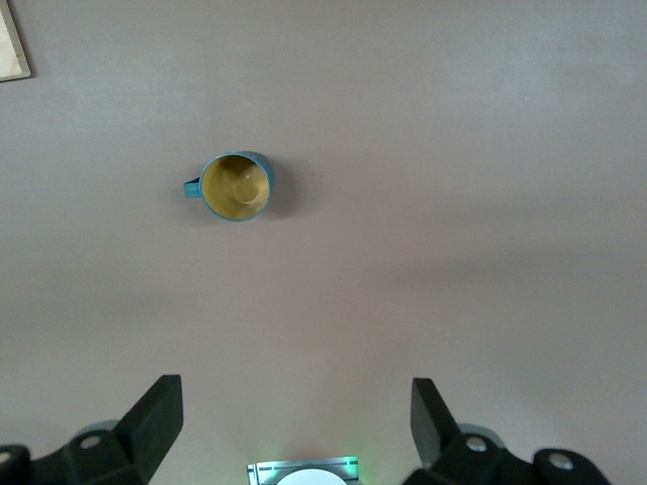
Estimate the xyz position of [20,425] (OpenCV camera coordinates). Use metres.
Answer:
(-0.511, 0.305, 0.650)

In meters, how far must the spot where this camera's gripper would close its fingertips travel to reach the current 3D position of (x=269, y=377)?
0.507

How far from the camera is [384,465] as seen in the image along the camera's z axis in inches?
27.55

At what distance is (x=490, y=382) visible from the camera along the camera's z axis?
2.149 feet

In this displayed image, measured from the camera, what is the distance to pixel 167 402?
136mm

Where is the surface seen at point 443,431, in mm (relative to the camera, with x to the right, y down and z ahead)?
(34, 55, 113)

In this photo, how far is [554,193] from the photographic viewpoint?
0.565 meters

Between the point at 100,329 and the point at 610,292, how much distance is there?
0.803 meters

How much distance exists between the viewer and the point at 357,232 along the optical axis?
22.57 inches

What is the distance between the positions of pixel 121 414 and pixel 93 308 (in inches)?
7.72

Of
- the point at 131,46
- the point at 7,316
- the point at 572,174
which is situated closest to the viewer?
the point at 131,46

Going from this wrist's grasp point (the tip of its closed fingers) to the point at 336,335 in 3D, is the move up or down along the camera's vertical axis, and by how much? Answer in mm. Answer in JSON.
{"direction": "down", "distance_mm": 86}

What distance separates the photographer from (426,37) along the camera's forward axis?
501 mm

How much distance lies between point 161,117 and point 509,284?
561mm

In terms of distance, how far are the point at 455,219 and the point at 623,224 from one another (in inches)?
10.13

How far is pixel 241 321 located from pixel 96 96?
372 mm

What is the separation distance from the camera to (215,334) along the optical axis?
0.614m

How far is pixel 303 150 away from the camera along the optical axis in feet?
1.763

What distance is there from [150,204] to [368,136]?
0.321 meters

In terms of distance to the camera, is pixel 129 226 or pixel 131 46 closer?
pixel 131 46

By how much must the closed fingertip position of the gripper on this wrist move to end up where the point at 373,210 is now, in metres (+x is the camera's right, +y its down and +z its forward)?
(0.079, -0.108, 0.401)

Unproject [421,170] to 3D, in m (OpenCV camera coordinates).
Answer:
(0.134, -0.104, 0.550)

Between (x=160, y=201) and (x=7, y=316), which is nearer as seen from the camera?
(x=160, y=201)

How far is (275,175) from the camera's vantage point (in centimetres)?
54.7

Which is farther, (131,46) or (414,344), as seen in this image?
(414,344)

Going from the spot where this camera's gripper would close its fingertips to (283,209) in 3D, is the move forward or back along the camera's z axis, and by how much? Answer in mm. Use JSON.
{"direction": "forward", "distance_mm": 397}

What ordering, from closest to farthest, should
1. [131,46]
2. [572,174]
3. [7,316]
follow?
1. [131,46]
2. [572,174]
3. [7,316]
